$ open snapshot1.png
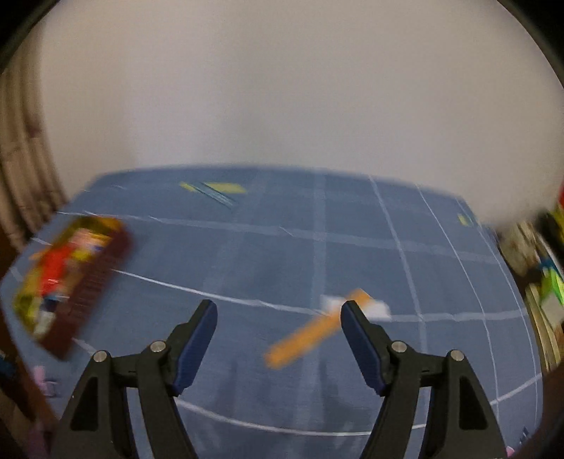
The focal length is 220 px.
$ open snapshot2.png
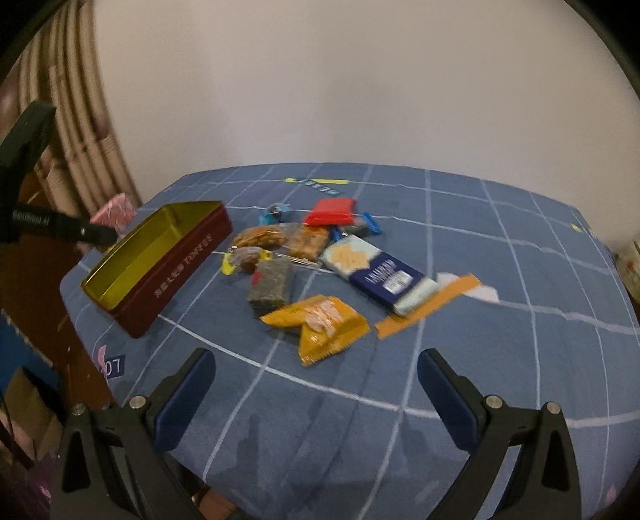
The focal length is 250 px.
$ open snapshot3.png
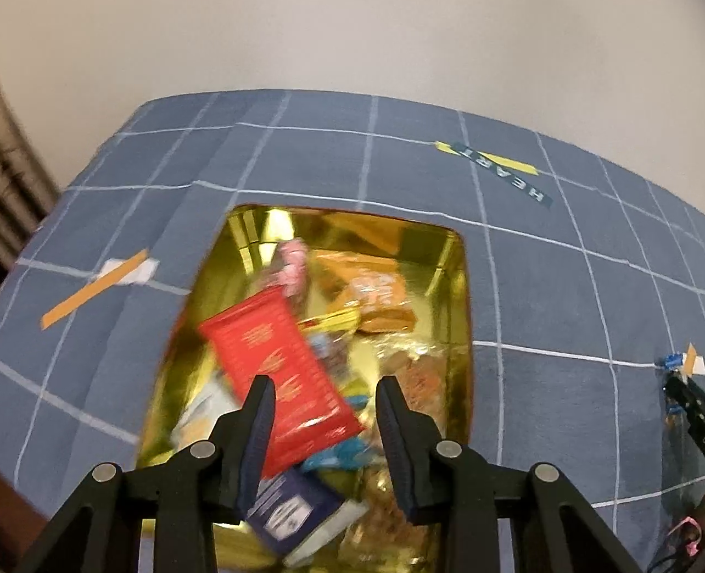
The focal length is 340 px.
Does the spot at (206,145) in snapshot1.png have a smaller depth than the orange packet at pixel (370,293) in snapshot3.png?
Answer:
No.
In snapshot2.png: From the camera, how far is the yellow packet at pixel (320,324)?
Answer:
0.185 meters.
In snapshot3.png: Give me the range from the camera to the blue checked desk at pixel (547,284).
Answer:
0.279 meters.
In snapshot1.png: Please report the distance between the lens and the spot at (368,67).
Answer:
0.299 meters.
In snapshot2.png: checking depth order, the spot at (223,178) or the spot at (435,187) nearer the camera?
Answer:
The spot at (435,187).
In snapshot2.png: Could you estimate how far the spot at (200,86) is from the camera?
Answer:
0.493 meters.
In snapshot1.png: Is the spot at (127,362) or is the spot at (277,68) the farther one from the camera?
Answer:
The spot at (277,68).
